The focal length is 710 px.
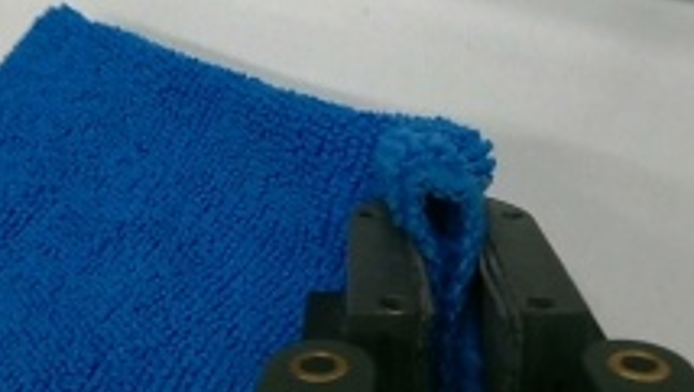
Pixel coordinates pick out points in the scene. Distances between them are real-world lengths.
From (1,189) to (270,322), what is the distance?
7.5 centimetres

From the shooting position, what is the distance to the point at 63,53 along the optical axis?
171mm

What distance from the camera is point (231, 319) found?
0.11 m

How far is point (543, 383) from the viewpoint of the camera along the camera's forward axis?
0.240 feet

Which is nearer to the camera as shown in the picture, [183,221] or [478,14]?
[183,221]

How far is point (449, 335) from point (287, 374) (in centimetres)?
2.5

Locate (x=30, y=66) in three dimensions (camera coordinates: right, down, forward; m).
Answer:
(-0.075, -0.031, 0.171)

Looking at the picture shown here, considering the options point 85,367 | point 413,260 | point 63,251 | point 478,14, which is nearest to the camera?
point 413,260

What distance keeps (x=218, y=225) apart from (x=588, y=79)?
0.08 meters

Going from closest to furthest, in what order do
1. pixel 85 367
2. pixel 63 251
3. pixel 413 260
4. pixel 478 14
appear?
pixel 413 260 → pixel 85 367 → pixel 63 251 → pixel 478 14

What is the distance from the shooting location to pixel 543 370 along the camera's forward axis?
0.239 ft

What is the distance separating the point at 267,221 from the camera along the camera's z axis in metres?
0.12

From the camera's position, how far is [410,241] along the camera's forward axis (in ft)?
0.29

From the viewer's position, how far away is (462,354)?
84mm

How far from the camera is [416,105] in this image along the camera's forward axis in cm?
15.1

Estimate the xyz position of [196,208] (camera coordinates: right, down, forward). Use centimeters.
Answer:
(-2.7, 0.2, 12.9)

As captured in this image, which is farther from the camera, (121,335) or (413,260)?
(121,335)

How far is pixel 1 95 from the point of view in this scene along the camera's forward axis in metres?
0.17

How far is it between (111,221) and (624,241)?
0.306ft

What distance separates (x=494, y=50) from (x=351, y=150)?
0.05 m

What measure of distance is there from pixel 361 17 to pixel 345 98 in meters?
0.02

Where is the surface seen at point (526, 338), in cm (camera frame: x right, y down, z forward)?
(1.9, 1.5, 7.2)
